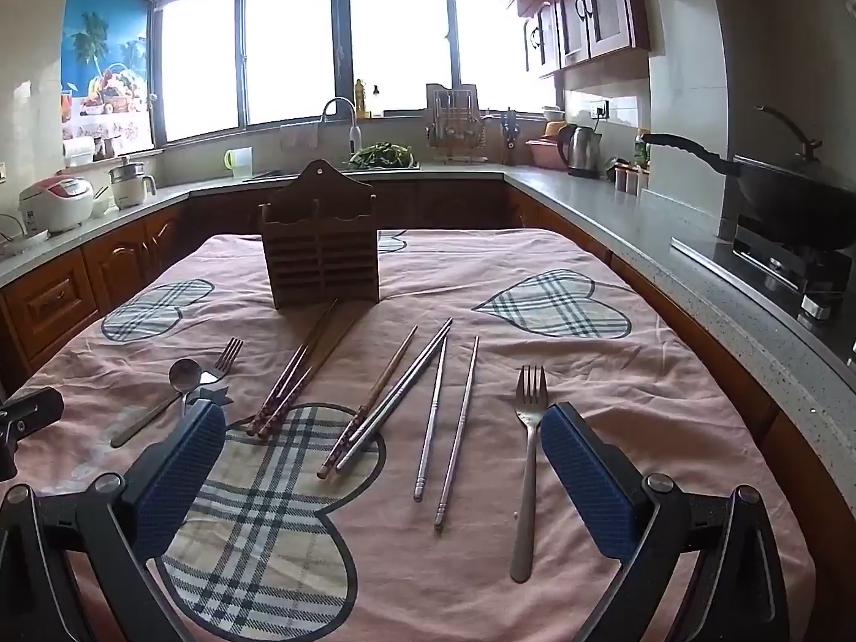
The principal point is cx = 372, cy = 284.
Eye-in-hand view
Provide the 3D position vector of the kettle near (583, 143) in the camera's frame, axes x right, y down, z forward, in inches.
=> (33.2, -24.9, 52.5)
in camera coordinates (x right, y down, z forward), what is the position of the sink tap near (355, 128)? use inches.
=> (-5.4, -33.0, 70.7)
